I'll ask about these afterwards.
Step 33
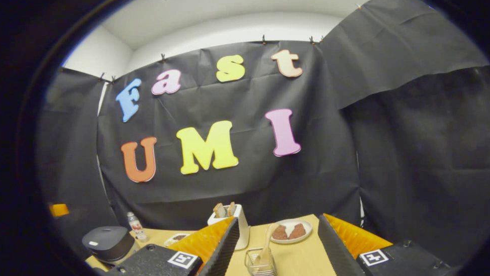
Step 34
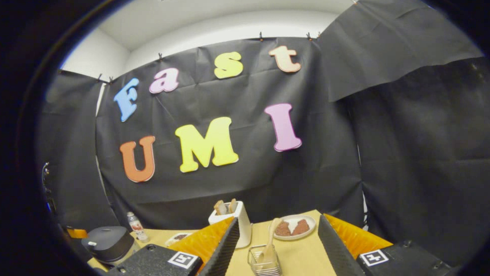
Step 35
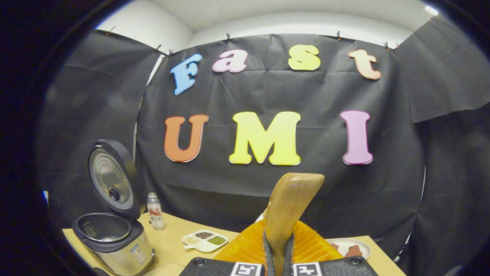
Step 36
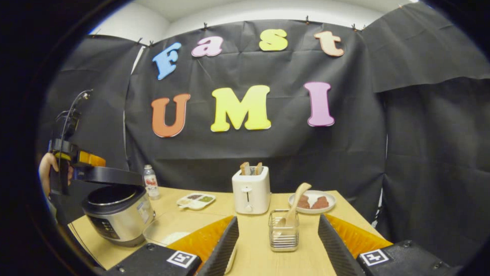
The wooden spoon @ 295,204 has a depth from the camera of 36 cm.
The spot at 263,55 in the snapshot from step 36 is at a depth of 90 cm.
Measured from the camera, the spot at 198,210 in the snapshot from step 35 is 77 cm away.
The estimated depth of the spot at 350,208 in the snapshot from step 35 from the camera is 58 cm.
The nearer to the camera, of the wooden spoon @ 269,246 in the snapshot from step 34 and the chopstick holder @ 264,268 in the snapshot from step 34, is the chopstick holder.
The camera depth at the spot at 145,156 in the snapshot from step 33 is 88 cm.
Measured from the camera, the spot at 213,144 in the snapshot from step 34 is 90 cm away.
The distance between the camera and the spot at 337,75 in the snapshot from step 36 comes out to 78 cm.
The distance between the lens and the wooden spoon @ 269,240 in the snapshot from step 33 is 35 cm.
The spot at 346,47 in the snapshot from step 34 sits 64 cm from the camera.
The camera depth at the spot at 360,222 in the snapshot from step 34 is 75 cm.
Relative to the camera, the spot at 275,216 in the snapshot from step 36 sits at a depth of 38 cm.
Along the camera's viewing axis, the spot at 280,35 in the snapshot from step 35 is 88 cm out.
